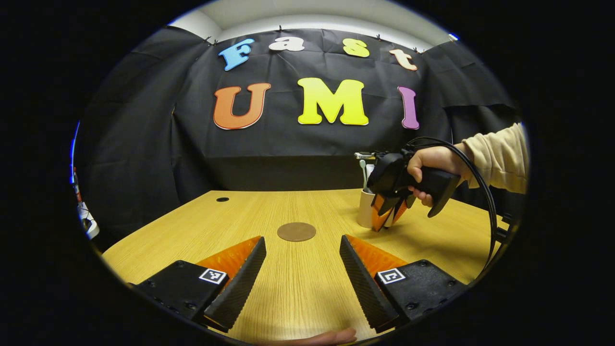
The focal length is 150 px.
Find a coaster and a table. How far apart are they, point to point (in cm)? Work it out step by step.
Coaster: at (296, 231), depth ≈ 33.5 cm
Table: at (240, 216), depth ≈ 40.6 cm
Difference across the image ≈ 16.9 cm
Depth difference = 40.6 - 33.5 = 7.1 cm
Total distance = √(difference across the image² + depth difference²) = √(16.9² + 7.1²) = 18.3 cm
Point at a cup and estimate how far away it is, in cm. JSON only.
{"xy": [365, 211], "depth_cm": 33.3}
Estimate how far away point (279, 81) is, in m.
0.618
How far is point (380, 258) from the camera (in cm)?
9.3
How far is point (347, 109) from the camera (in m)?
0.658
